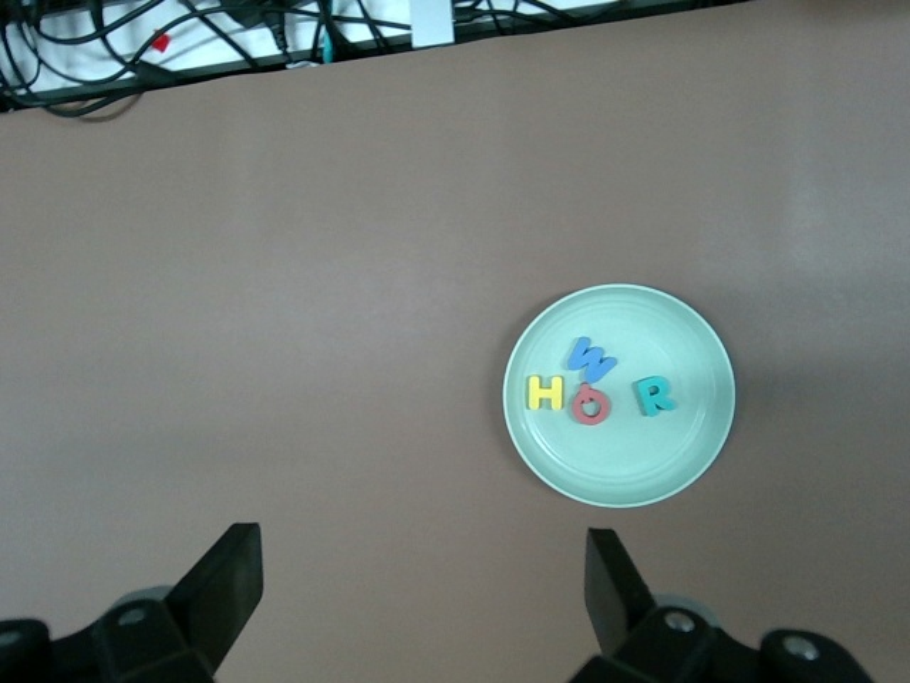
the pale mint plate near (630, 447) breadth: 20.0 cm
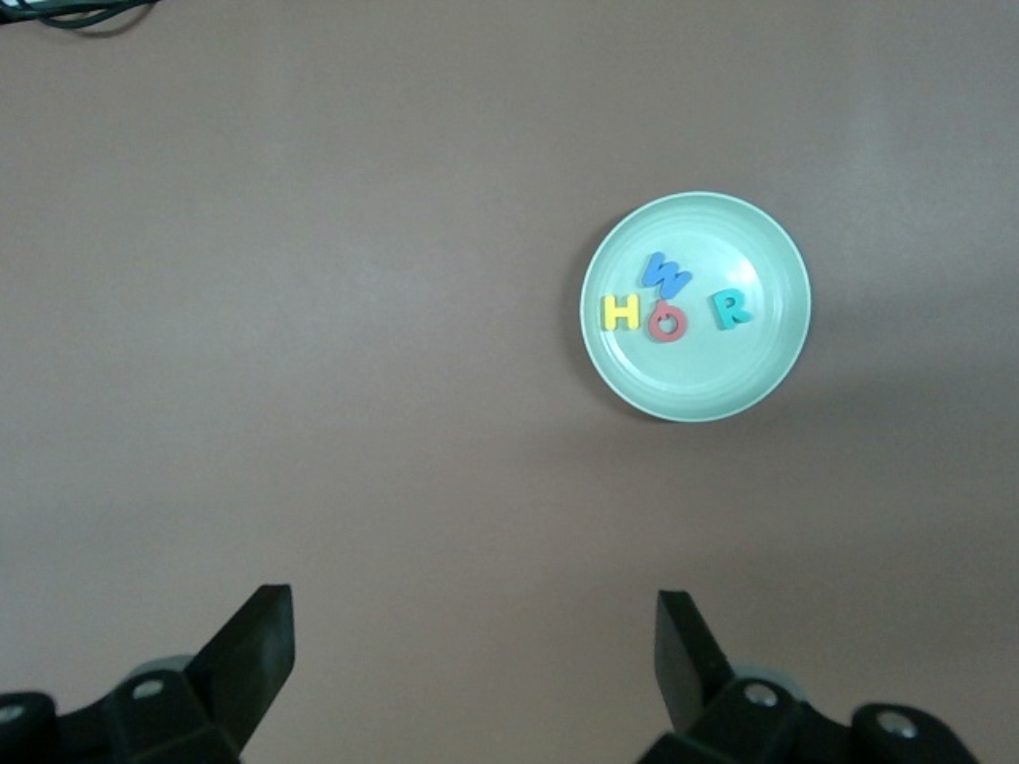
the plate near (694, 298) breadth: 20.0 cm
